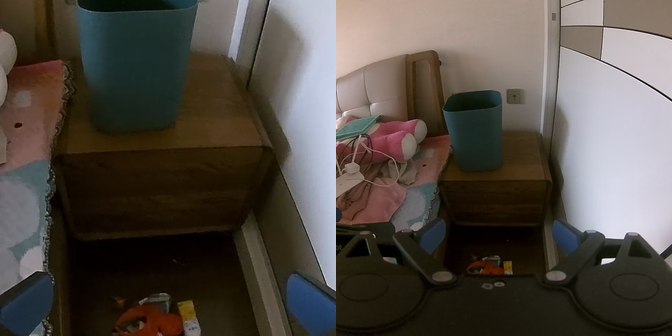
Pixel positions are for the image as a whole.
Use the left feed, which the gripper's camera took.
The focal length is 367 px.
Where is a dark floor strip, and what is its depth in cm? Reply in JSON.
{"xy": [209, 272], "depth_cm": 103.5}
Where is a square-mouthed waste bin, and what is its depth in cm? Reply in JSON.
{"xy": [137, 53], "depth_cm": 59.5}
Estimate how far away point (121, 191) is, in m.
0.825
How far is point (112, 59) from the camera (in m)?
0.596
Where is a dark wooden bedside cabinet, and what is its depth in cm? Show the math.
Position in the image: (165, 165)
Edges: (55, 151), (267, 137)
Size in pixels = √((267 - 55)² + (151 - 137)²) = 212 px
True size ≈ 45.8 cm
Depth = focal length × true size / size in pixels = 367 × 45.8 / 212 = 79.3 cm
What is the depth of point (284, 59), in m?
0.800
